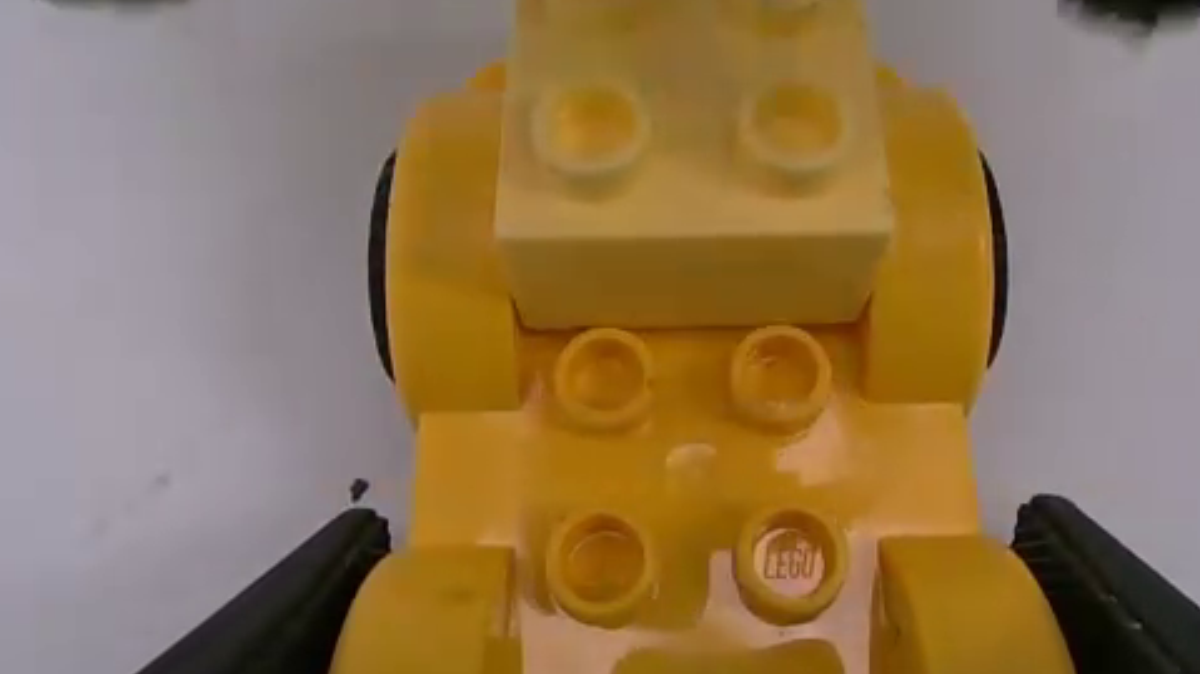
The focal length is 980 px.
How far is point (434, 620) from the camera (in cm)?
7.4
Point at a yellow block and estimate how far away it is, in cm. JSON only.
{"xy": [695, 171], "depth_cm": 8.0}
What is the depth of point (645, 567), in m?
0.080
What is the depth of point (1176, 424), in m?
0.113
